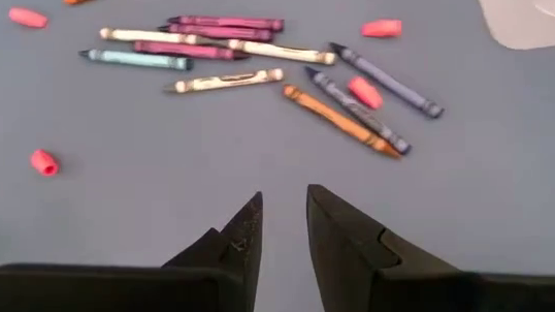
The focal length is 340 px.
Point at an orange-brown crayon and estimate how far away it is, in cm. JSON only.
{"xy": [351, 128], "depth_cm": 22.6}
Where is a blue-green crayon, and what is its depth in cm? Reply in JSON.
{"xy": [178, 63], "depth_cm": 25.0}
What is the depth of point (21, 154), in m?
0.249
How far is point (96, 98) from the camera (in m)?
0.256
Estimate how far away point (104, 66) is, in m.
0.263
